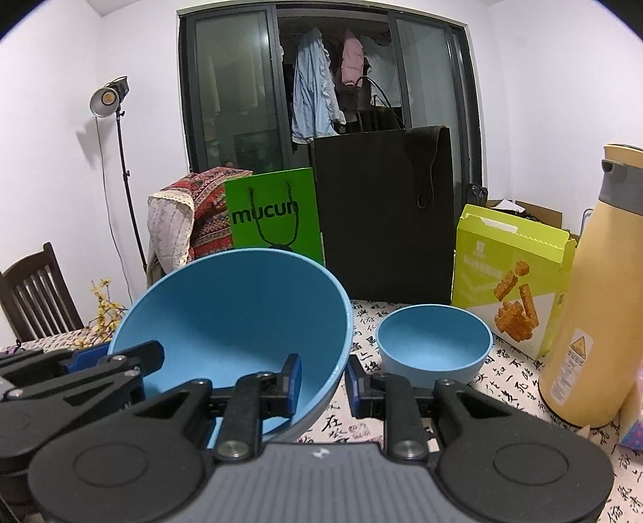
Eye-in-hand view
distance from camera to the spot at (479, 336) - 358 mm.
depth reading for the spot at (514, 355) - 389 mm.
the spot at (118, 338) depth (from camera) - 146 mm.
